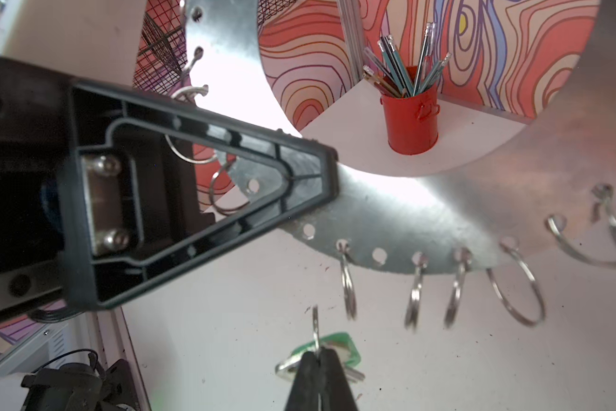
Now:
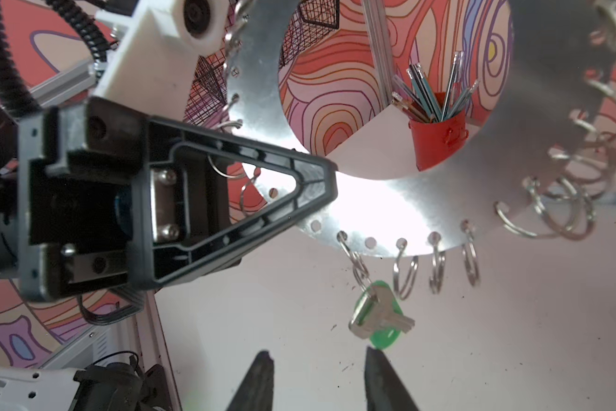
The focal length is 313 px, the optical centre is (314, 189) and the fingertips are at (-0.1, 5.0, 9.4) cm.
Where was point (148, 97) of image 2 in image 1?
[76, 48]
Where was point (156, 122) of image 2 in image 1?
[84, 89]
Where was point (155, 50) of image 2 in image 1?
out of view
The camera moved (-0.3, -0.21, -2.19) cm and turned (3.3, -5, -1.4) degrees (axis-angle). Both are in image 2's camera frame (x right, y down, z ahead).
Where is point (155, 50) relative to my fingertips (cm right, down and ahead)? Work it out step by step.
Match in image 1: out of view, so can't triangulate
Estimated depth ≈ 14.8 cm
Right of the camera ≈ -7.5 cm
Down from the camera ≈ -6.2 cm
Offset = (right, down, depth) - fingertips = (-7.5, -6.2, 14.8) - (-0.1, 5.0, 9.4) = (-7.4, -11.2, 5.4) cm
Would closing now pinch that exact spot? no
